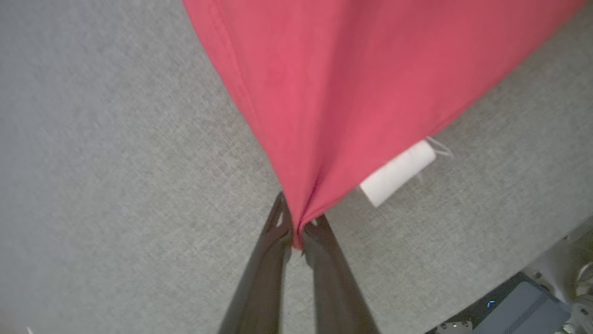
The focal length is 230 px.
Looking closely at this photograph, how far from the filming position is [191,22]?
0.109 m

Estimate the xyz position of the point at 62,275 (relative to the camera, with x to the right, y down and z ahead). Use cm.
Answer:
(-16.2, 6.8, 14.8)

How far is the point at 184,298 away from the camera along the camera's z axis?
0.435ft

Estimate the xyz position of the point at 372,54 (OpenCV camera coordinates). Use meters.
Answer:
(0.033, -0.053, 0.098)

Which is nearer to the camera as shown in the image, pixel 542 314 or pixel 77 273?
pixel 542 314

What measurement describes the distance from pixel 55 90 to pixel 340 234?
7.53 inches

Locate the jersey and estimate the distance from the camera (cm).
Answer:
(351,83), 9.9 cm

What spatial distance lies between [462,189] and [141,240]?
17.6cm

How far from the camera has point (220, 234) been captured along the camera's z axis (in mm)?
123

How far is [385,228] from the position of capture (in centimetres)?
11.5

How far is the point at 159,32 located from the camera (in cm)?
11.5

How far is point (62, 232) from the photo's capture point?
0.142 m

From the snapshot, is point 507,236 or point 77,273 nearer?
point 507,236

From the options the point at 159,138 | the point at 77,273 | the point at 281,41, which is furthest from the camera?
the point at 77,273

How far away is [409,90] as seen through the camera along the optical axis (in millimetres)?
99

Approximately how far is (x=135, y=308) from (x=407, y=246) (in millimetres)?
168

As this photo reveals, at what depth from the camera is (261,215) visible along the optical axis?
11.9 centimetres

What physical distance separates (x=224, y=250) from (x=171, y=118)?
0.077 m
